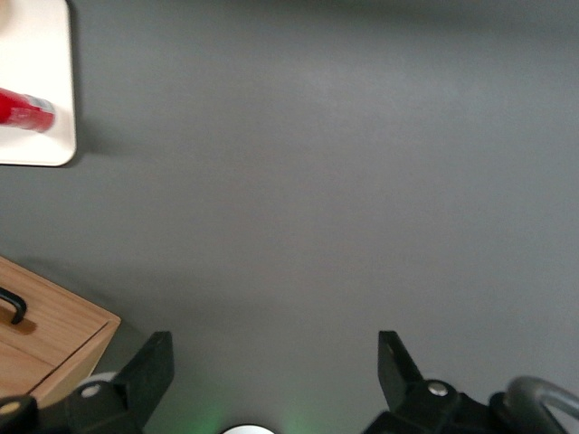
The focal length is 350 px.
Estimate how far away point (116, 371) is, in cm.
60.8
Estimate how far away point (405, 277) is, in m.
0.620
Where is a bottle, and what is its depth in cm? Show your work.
Position in the image: (27, 112)
Endpoints: (23, 128), (28, 96)
Span in pixels = sqrt((28 - 23)**2 + (128 - 96)**2) = 32 px
True span ~ 4.6 cm
Distance from the camera = focal length * true span / span in pixels = 350 * 4.6 / 32 = 50.3 cm
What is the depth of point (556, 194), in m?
0.614
